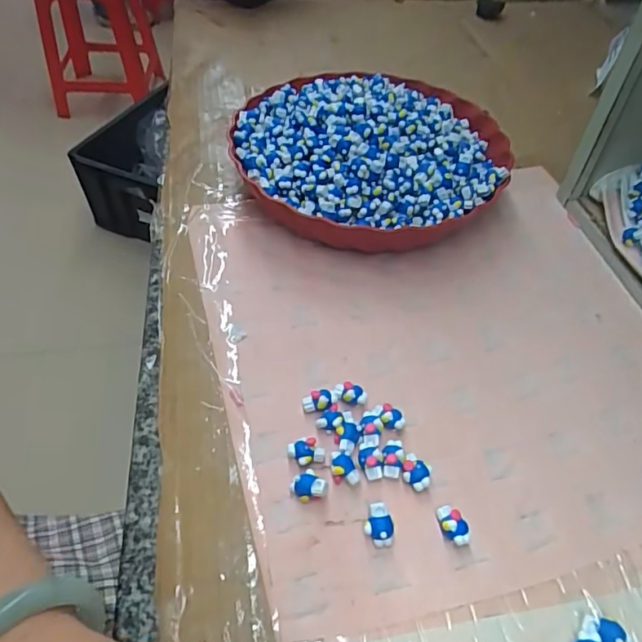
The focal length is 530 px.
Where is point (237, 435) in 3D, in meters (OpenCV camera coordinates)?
(-0.051, 0.070, 0.326)

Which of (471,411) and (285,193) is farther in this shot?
(285,193)

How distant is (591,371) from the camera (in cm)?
37.7

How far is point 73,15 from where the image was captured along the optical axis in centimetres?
210.4

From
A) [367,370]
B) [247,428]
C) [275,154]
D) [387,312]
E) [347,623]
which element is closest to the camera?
[347,623]

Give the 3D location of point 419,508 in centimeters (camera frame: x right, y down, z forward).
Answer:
(5.6, 10.7, 30.2)

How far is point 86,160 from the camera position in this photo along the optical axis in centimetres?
144.2

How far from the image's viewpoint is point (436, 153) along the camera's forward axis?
454mm

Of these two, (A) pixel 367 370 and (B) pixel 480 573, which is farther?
(A) pixel 367 370

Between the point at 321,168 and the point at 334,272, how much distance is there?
86 millimetres

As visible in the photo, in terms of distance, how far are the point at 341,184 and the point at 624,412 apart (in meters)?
0.264

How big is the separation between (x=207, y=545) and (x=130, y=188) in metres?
1.309

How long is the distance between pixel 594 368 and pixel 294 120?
31.8 cm

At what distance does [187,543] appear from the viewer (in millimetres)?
288

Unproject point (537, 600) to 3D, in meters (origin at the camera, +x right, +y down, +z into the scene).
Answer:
(0.113, 0.145, 0.275)

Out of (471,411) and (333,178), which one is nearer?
(471,411)

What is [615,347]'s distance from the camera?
1.291ft

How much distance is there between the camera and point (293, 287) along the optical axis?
414 mm

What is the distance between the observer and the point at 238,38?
812 mm

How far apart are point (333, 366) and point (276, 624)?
159 mm

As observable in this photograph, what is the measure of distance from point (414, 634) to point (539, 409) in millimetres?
165

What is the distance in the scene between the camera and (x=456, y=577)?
0.279 meters

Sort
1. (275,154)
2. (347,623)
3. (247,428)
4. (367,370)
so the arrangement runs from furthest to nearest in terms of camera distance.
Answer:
(275,154), (367,370), (247,428), (347,623)
